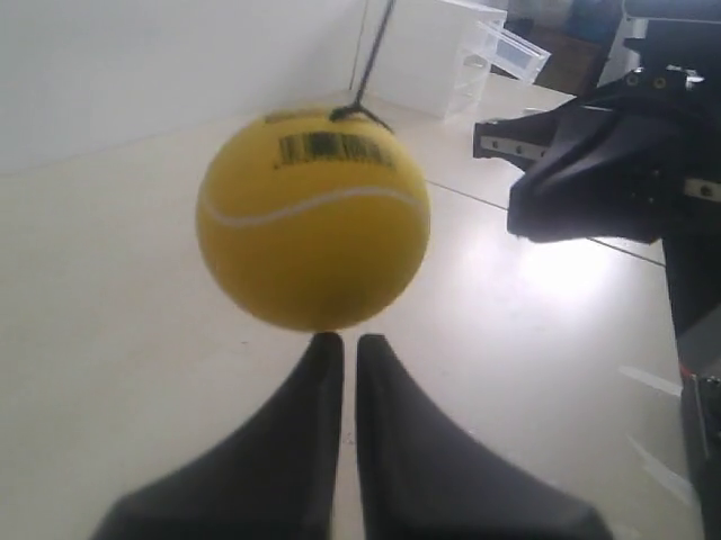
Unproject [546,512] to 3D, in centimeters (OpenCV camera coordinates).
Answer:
(1.8, 2.6, 5.5)

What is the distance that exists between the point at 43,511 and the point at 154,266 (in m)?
0.249

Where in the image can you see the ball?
[313,219]

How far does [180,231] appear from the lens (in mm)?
575

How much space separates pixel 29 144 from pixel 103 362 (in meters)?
0.348

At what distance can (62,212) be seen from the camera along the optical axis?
566 mm

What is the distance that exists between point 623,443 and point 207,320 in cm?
33.7

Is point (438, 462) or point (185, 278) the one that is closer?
point (438, 462)

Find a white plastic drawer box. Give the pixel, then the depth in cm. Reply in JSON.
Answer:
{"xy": [439, 51], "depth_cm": 118.3}

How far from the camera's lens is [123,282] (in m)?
0.481

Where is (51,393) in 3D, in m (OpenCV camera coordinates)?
(-0.200, 0.097, 0.365)

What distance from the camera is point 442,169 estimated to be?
903 millimetres

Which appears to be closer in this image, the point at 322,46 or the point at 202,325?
the point at 202,325

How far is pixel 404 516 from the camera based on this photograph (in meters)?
0.053

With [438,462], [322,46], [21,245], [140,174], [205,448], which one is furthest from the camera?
[322,46]

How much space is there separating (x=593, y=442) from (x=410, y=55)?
97.2cm

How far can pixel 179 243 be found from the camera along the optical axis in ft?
1.821

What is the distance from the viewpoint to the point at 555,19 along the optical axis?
3538 mm

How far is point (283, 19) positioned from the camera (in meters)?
0.940
